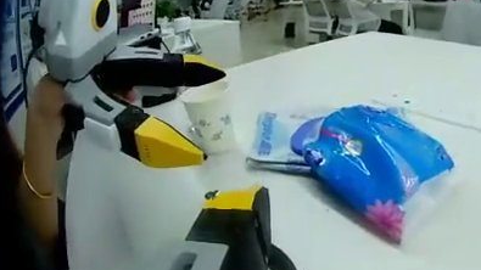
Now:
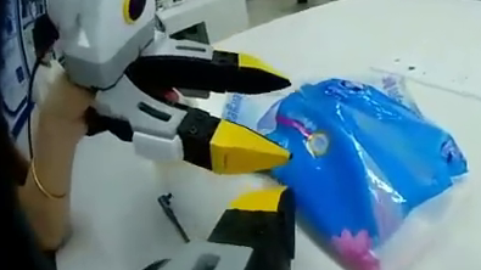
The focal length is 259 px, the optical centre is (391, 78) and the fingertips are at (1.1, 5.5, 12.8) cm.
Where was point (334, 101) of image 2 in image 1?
[364, 119]
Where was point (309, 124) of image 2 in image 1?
[346, 135]
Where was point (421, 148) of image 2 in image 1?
[426, 149]
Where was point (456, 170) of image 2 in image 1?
[446, 166]
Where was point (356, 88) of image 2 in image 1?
[377, 111]
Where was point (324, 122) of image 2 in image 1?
[358, 133]
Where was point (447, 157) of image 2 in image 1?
[440, 158]
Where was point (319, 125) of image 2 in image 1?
[354, 135]
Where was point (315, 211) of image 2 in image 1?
[353, 190]
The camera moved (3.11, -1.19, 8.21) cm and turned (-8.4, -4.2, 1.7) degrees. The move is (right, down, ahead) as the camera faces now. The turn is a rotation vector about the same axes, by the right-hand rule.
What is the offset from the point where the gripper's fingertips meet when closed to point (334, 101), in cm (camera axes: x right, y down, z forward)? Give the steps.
Same point in image 1: (364, 119)
Lens distortion: small
Without the rotation = (364, 119) rotated by (8.4, 4.2, -1.7) degrees = (384, 81)
Parallax in x = 384 − 334 = 50 px
Pixels from centre = 384 − 391 = -7 px
Depth = (focal length × move right − pixels from centre × move ahead) ÷ parallax = (259 × 3.11 − (-7) × 8.21) ÷ 50 = (805.49 − (-57.47)) ÷ 50 = 862.96 ÷ 50 = 17.3 cm
Right of the camera = (x − centre x) × depth ÷ focal length = (334 − 391) × 17.3 ÷ 259 = -3.8 cm
Down from the camera = (y − centre y) × depth ÷ focal length = (101 − 78) × 17.3 ÷ 259 = 1.5 cm
From the fingertips = (right, down, depth) − fingertips = (-3.8, 1.5, 17.3) − (1.1, 5.5, 12.8) = (-4.9, -4.0, 4.5) cm
Between the fingers? no
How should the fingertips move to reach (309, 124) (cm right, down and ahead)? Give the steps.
Same point in image 1: (346, 135)
Lens distortion: small
Without the rotation = (346, 135) rotated by (8.4, 4.2, -1.7) degrees = (367, 97)
Parallax in x = 367 − 309 = 58 px
Pixels from centre = 367 − 391 = -24 px
Depth = (focal length × move right − pixels from centre × move ahead) ÷ parallax = (259 × 3.11 − (-24) × 8.21) ÷ 58 = (805.49 − (-197.04)) ÷ 58 = 1002.53 ÷ 58 = 17.3 cm
Right of the camera ≈ -5.7 cm
Down from the camera ≈ 3.2 cm
From the fingertips = (right, down, depth) − fingertips = (-5.7, 3.2, 17.3) − (1.1, 5.5, 12.8) = (-6.8, -2.3, 4.5) cm
Between the fingers? no
